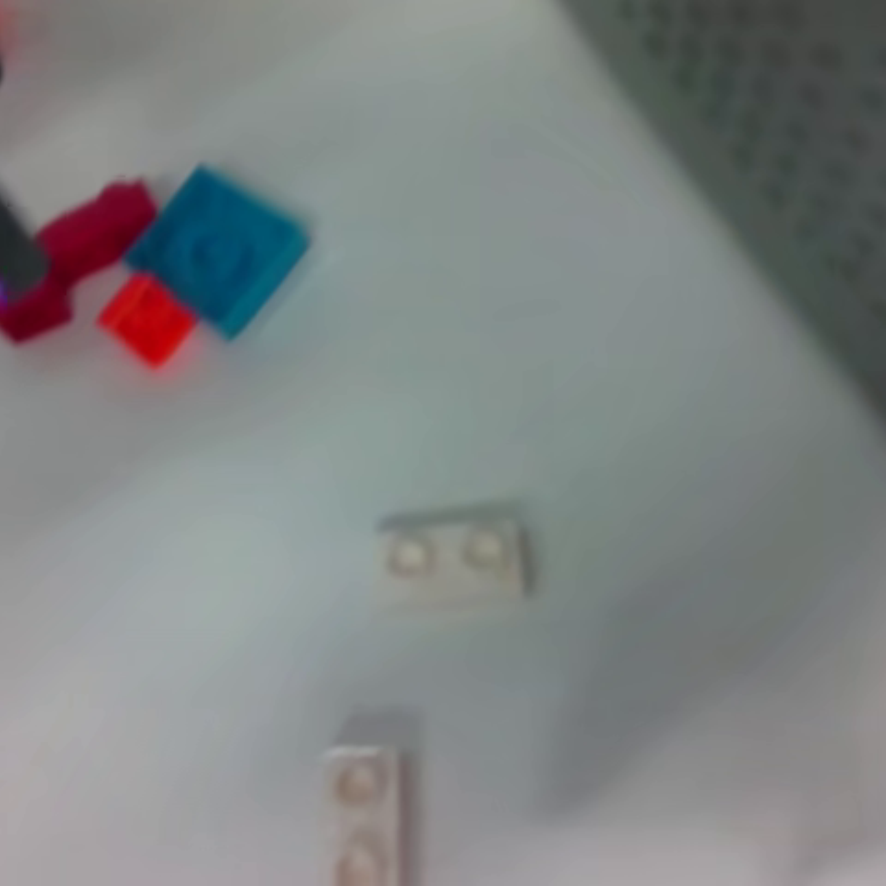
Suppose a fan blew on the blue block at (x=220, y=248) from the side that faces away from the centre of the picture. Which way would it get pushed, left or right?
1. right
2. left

1

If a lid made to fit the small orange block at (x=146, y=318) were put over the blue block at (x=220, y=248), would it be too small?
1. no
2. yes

2

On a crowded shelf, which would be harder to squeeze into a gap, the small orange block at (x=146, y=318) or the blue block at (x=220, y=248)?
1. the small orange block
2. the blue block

2

